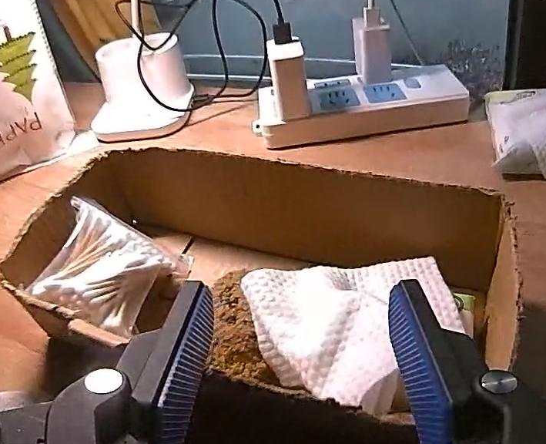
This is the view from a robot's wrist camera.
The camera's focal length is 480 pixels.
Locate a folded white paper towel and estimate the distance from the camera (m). (343, 325), 0.194 m
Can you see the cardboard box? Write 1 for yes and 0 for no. 1
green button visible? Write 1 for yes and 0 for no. 0
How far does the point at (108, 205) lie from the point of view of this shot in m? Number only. 0.317
